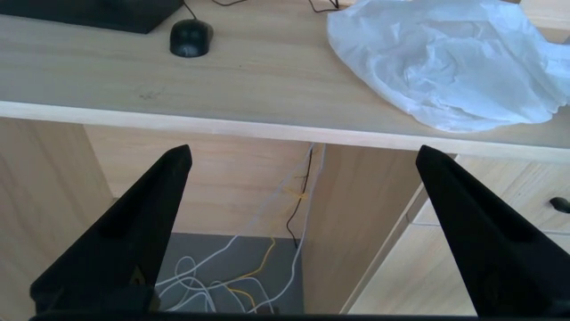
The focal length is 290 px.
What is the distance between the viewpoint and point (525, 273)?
72 mm

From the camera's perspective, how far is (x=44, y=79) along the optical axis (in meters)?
0.304

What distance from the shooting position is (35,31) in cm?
39.5

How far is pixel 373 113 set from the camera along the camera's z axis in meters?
0.315

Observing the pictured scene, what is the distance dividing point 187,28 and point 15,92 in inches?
7.83

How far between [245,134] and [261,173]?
2.341 feet

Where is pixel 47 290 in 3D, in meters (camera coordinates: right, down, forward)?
(-0.052, 0.027, 0.063)

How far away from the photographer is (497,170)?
0.328m

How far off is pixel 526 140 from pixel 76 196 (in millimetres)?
1015

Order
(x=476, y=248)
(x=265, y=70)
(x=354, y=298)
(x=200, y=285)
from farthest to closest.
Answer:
(x=200, y=285)
(x=354, y=298)
(x=265, y=70)
(x=476, y=248)

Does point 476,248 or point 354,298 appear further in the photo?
point 354,298

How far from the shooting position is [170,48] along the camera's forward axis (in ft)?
1.258

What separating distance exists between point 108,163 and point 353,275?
0.816 m

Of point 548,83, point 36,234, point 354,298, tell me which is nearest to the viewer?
point 548,83

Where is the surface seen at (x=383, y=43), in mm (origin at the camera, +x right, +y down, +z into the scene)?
(111, -140, 328)

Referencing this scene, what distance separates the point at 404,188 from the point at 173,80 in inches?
13.22

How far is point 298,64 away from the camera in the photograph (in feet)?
1.308

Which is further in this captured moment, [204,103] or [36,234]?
[36,234]

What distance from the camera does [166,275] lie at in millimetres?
1117

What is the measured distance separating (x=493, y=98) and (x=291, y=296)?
3.301 ft

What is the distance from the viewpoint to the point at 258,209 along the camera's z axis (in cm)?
112.9

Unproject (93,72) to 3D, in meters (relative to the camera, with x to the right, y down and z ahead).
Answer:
(-0.216, -0.107, 0.327)

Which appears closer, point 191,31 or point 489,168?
point 489,168
